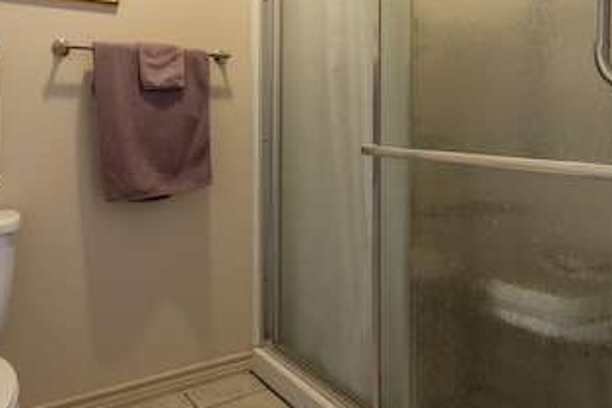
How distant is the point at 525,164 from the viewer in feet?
3.94

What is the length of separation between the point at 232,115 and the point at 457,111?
959 millimetres

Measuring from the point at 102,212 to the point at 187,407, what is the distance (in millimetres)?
758

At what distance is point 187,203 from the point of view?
6.61 feet

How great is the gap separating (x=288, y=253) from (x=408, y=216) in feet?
2.31

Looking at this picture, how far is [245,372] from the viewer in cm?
226

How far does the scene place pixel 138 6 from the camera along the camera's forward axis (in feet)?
5.85

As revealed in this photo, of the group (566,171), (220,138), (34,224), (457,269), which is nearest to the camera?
(566,171)

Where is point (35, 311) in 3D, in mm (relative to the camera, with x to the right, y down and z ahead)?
(-891, 346, 1774)

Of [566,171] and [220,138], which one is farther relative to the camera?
[220,138]

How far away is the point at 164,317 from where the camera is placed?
204cm

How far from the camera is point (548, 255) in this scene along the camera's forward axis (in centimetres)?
123

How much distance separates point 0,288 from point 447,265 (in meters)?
1.23

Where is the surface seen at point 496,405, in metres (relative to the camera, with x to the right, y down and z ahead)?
(0.45, 0.47, 1.41)

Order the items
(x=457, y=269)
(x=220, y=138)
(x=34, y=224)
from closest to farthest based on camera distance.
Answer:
(x=457, y=269), (x=34, y=224), (x=220, y=138)

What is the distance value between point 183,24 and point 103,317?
3.57 ft

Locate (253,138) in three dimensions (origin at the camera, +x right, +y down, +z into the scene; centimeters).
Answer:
(-21, -26, 211)

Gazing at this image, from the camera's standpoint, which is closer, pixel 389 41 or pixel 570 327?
pixel 570 327

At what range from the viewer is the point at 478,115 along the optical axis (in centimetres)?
132

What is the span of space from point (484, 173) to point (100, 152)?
1204 millimetres

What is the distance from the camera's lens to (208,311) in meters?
2.14

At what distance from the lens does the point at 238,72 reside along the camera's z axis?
204 cm
